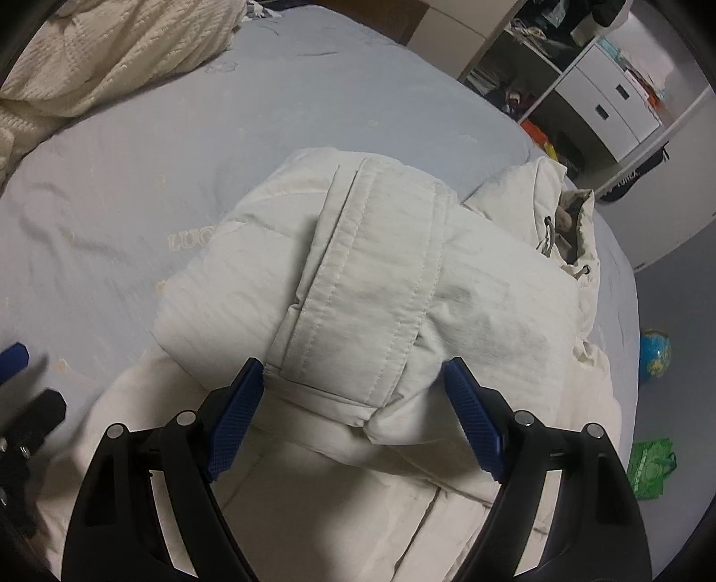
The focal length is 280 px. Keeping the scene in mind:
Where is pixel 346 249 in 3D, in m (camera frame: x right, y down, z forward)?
(-0.004, -0.018, 0.114)

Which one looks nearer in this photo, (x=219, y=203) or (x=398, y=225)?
(x=398, y=225)

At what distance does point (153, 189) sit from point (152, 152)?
70mm

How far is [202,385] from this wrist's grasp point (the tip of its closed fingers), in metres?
0.090

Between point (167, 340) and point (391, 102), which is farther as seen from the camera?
point (391, 102)

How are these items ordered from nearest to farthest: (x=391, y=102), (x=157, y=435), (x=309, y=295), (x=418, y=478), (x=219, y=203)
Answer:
(x=157, y=435), (x=309, y=295), (x=418, y=478), (x=219, y=203), (x=391, y=102)

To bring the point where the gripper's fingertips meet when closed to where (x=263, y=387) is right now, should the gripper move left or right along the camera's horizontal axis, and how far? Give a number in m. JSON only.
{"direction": "left", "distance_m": 0.042}

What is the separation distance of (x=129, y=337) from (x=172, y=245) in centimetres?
8.5

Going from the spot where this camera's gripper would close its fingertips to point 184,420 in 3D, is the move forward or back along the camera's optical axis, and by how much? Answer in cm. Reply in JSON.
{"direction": "back", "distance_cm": 6.2}

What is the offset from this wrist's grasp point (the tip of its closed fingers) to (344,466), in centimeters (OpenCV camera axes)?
(-0.9, 7.9, 2.9)

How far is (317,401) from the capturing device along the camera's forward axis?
110 mm

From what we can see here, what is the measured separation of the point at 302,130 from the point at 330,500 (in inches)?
15.15

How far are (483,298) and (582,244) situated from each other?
319 mm

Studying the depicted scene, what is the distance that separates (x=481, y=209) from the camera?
28.4 cm

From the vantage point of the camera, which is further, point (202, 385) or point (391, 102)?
point (391, 102)

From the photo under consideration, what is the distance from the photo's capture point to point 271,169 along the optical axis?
0.855 ft

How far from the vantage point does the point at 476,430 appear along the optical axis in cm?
7.8

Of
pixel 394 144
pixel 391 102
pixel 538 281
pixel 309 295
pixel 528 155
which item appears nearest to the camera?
pixel 309 295

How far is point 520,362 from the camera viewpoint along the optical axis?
115 millimetres

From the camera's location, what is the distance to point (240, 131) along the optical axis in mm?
273

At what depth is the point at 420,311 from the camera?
0.369ft

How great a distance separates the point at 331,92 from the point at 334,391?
0.458 meters

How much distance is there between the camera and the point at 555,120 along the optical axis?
1.168 m

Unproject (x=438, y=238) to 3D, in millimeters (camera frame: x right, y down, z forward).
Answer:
(37, -25, 119)

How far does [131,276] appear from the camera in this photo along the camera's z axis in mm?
168

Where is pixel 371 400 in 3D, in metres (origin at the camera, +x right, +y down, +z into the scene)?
(0.006, 0.044, 0.107)

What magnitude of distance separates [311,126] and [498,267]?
12.16 inches
